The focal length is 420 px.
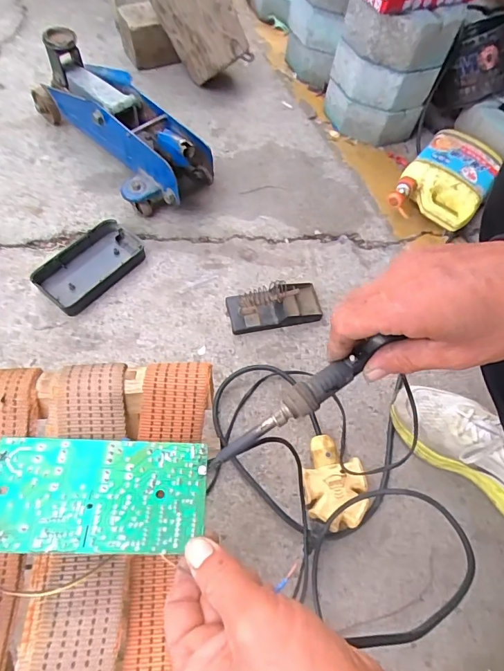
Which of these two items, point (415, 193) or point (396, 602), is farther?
point (415, 193)

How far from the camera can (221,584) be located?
21.6 cm

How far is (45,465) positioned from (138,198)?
532 mm

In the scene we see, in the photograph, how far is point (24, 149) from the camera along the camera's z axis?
0.789 meters

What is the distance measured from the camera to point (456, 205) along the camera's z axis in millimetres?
735

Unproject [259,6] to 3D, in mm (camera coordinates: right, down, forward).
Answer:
(20, -813, 1033)

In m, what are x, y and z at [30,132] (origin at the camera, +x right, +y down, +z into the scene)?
(-0.430, -0.394, 0.810)

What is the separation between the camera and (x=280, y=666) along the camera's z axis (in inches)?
7.12

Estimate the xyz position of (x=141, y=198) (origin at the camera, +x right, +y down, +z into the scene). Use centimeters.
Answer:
(-18.4, -22.9, 69.5)

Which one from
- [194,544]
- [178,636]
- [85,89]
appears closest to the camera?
[178,636]

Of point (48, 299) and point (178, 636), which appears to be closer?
point (178, 636)

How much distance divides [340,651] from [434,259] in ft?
0.669

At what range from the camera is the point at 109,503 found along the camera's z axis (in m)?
0.258

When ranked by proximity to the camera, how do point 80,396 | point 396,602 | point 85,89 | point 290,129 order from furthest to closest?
point 290,129, point 85,89, point 396,602, point 80,396

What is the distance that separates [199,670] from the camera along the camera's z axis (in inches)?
7.73

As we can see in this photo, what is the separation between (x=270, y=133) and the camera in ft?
2.815

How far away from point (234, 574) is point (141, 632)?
10.2cm

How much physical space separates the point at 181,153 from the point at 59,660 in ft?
2.009

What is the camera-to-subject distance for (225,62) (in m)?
0.837

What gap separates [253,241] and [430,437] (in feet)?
1.385

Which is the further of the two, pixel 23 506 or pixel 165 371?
pixel 165 371

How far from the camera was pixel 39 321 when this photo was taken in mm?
641

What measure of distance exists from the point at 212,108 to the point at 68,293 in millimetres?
505
